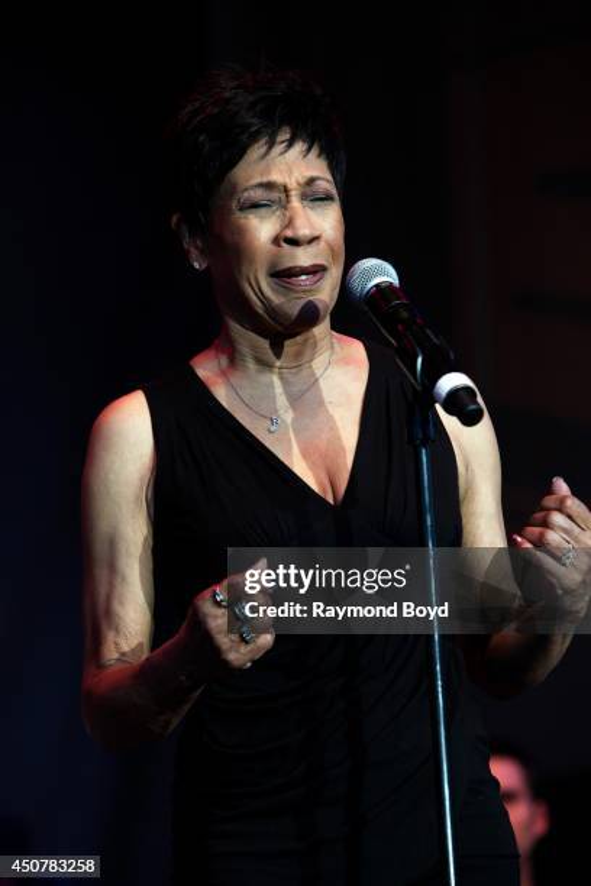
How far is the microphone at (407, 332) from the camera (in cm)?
558.6
